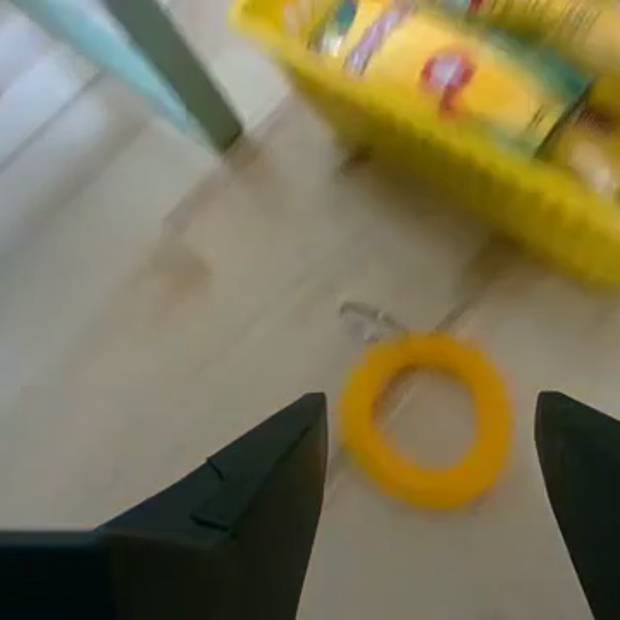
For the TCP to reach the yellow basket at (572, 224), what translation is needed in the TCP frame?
36 millimetres to the right, 30 millimetres up, 39 millimetres forward

